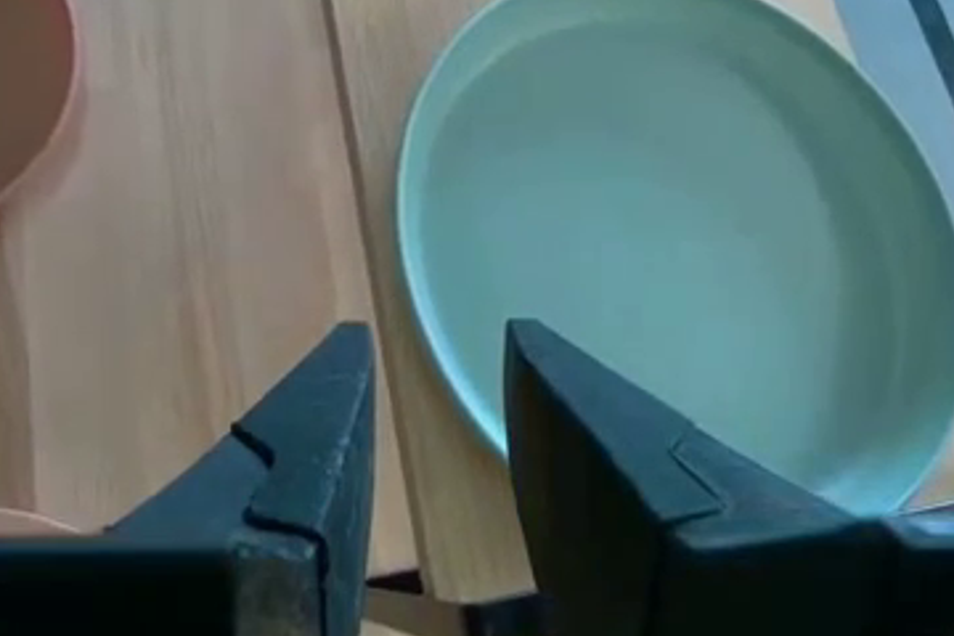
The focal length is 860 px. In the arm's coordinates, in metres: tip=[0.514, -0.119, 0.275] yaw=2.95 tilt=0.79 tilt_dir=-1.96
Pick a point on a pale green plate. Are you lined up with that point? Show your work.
Pale green plate: at (695, 223)
Where the gripper would land if lowered straight down: (261, 515)
Error right in the image ≈ 0.123 m
Error up in the image ≈ 0.081 m
Image right, in the arm's axes = (cos(yaw), sin(yaw)) = (cos(2.95), sin(2.95)) = (-0.982, 0.190)
Image up, in the arm's axes = (-sin(yaw), cos(yaw)) = (-0.190, -0.982)
Move = error right · image right + error up · image up = 0.123 · (-0.982, 0.190) + 0.081 · (-0.190, -0.982) = (-0.136, -0.056) m
Target = tip + move = (0.514, -0.119) + (-0.136, -0.056) = (0.378, -0.175) m
Length of the move = √((-0.136)² + (-0.056)²) = 0.147 m
Lined up (within 0.02 m)? 0.147 ≥ 0.02, so no
